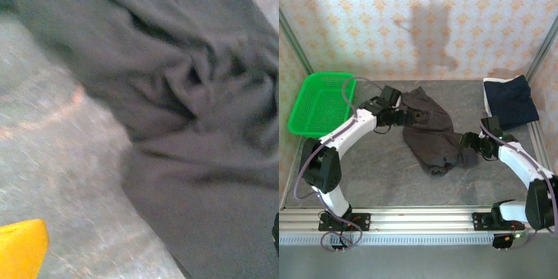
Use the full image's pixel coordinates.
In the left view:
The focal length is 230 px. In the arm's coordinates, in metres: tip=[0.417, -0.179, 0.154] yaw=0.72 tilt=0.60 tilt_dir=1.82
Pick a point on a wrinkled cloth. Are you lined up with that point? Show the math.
Wrinkled cloth: at (206, 116)
Going straight down, the gripper lands at: (119, 186)
Offset right in the image ≈ 0.075 m
Offset up in the image ≈ 0.064 m
Image right, in the arm's axes = (cos(yaw), sin(yaw)) = (cos(0.72), sin(0.72)) = (0.752, 0.659)
Image up, in the arm's axes = (-sin(yaw), cos(yaw)) = (-0.659, 0.752)
Move = offset right × image right + offset up × image up = 0.075 × (0.752, 0.659) + 0.064 × (-0.659, 0.752) = (0.014, 0.098) m
Target = tip + move = (0.417, -0.179) + (0.014, 0.098) = (0.431, -0.081) m
Distance to move = √(0.014² + 0.098²) = 0.099 m
Lined up (within 0.02 m)? 0.099 ≥ 0.02, so no
